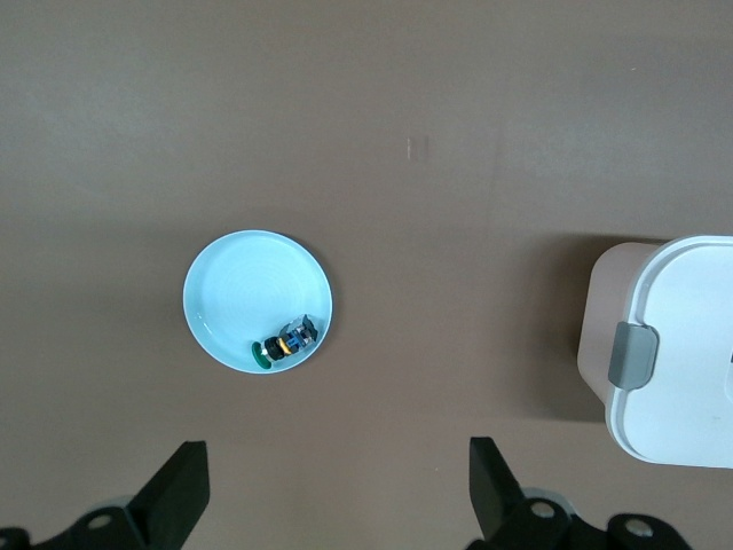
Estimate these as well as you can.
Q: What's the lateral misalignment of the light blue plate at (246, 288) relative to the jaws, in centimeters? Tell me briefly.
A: Probably 14.9 cm to the left.
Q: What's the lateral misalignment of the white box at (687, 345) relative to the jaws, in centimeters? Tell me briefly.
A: Probably 30.4 cm to the right.
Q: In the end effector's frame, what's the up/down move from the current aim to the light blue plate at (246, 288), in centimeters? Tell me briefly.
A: 1.6 cm up relative to the gripper axis.
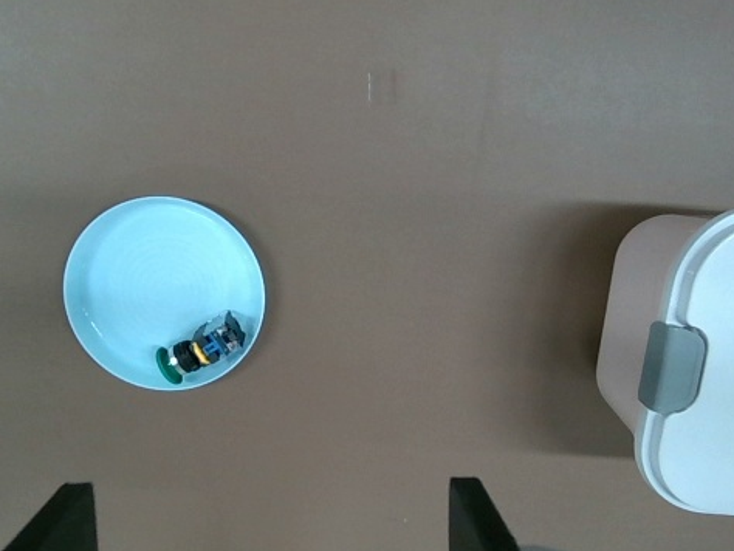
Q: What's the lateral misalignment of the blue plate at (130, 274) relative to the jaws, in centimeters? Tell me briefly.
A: Probably 16.5 cm to the left.
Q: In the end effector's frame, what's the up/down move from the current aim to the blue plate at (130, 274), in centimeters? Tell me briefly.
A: 1.8 cm up relative to the gripper axis.
